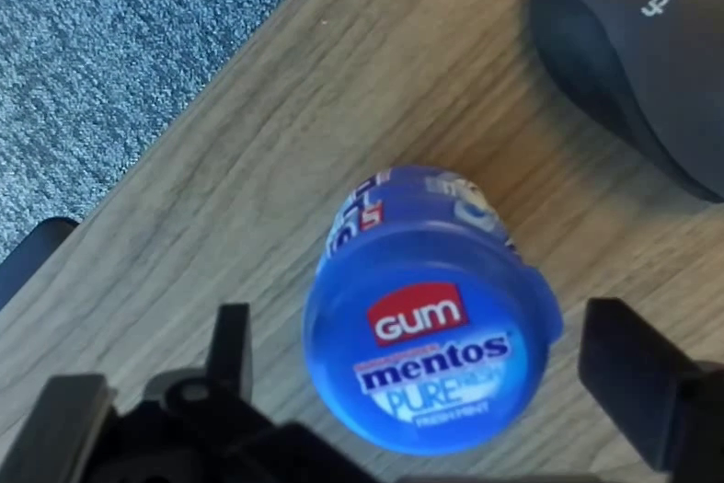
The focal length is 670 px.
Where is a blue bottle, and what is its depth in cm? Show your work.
Pixel: (424, 354)
Edges: (316, 391), (514, 247)
Span in the image = sqrt((514 - 316)^2 + (391 - 247)^2) = 245 px
Physical span: about 5.5 cm
Distance = focal length * physical span / span in the image = 670 * 5.5 / 245 = 15.0 cm
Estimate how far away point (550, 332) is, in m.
0.145
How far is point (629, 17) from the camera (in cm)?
17.9
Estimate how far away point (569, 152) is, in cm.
22.0
